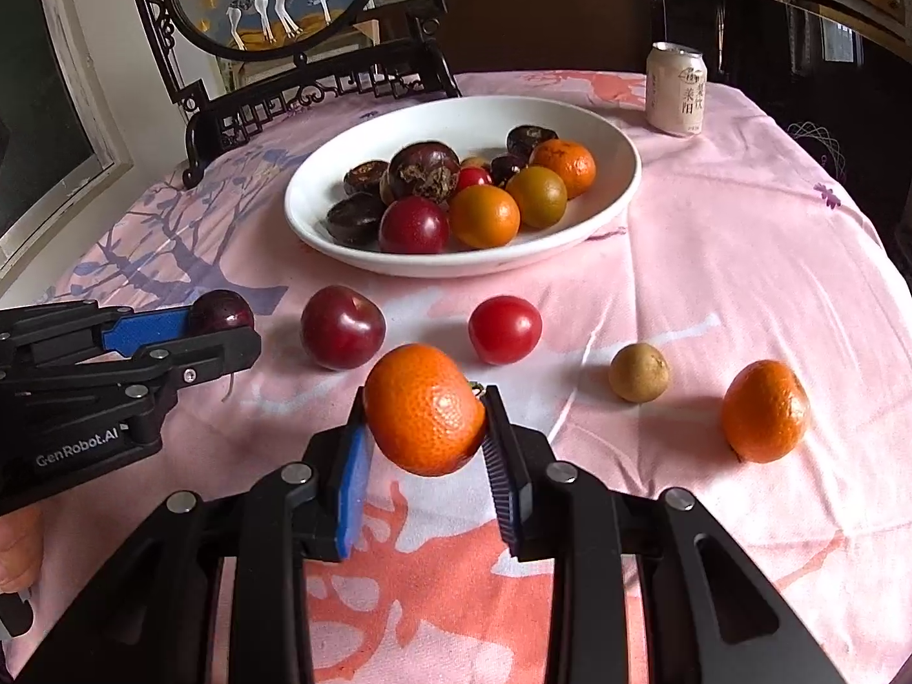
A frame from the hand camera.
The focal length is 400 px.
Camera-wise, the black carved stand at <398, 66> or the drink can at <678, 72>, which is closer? The drink can.
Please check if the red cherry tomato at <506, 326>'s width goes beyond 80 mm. No.
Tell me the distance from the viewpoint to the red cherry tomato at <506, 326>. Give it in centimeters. About 16.4 cm.
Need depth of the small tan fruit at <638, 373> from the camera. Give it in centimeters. About 13.8 cm.
